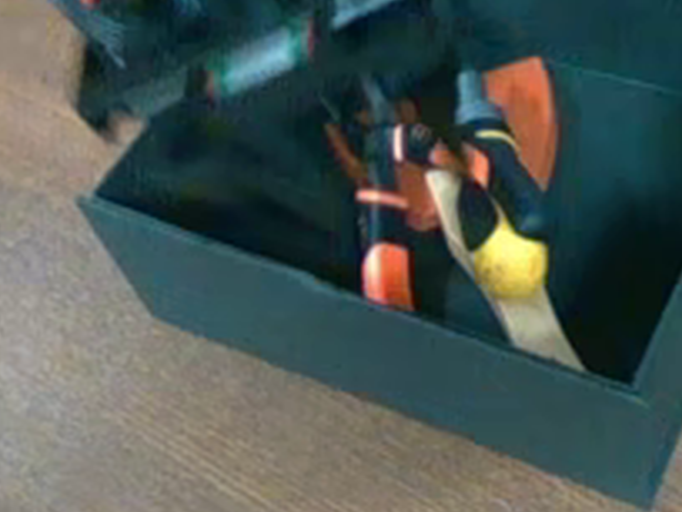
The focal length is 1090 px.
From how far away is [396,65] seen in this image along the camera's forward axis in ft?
0.95

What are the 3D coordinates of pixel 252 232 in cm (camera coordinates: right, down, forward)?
(-3.4, -1.0, 44.2)

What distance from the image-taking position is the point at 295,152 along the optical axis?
372 mm

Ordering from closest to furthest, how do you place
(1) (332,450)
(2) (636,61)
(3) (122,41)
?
(3) (122,41) → (1) (332,450) → (2) (636,61)

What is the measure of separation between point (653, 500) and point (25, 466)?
22.7cm

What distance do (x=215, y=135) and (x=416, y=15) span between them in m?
0.08

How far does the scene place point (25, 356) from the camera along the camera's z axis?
1.459 feet

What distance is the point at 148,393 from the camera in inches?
16.58

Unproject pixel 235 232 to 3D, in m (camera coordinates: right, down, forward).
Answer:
(-0.040, -0.009, 0.441)

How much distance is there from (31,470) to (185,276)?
0.10 m

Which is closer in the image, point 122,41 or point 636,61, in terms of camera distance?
point 122,41

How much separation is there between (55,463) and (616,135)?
25.3 centimetres

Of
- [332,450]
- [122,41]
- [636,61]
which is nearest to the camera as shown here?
[122,41]

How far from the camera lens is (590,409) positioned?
0.30 m

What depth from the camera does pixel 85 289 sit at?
17.99 inches

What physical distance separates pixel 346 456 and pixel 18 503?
0.12 m

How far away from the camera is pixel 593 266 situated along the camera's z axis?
406mm

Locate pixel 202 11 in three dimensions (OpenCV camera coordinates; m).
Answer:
(-0.034, -0.062, 0.279)

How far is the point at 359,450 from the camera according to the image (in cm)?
38.8

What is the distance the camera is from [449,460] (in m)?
0.38

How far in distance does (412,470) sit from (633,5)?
0.20m
